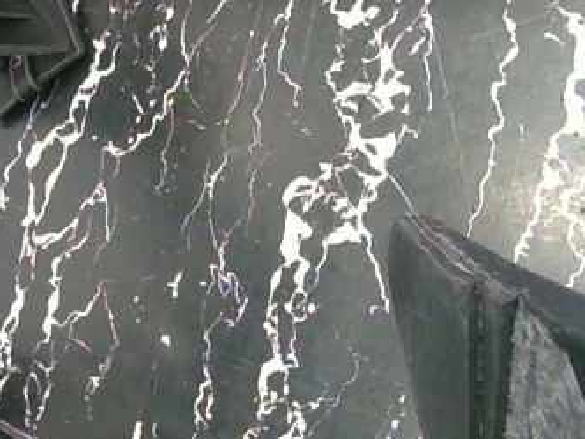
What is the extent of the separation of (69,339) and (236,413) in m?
0.13

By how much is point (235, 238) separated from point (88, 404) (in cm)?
14.8

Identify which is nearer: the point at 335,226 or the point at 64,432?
the point at 335,226

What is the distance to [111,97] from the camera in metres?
0.47

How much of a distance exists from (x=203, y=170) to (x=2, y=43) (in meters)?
0.15

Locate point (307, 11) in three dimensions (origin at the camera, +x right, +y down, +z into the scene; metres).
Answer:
(0.009, -0.128, 0.419)

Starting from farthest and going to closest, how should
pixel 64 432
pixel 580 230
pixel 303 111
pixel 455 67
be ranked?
1. pixel 64 432
2. pixel 303 111
3. pixel 455 67
4. pixel 580 230

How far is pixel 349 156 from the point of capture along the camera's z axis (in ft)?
1.30

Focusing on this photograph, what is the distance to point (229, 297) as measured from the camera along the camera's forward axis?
0.42m

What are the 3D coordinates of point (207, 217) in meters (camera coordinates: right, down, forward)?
(-0.054, -0.001, 0.430)

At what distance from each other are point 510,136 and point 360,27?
10.7 centimetres

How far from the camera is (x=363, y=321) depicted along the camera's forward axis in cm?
38.3

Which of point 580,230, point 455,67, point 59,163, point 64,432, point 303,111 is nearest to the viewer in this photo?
point 580,230

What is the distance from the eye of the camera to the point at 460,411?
115 millimetres

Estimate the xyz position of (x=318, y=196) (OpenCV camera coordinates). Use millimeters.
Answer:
(14, -14, 402)

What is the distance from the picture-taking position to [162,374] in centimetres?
42.9

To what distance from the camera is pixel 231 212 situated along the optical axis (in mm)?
424

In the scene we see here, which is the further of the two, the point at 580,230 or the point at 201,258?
the point at 201,258

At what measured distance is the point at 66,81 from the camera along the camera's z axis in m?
0.49

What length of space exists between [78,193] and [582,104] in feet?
1.05

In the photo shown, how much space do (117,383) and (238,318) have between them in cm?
9.7

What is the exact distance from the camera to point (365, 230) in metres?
0.39

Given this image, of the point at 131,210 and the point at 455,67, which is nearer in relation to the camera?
the point at 455,67
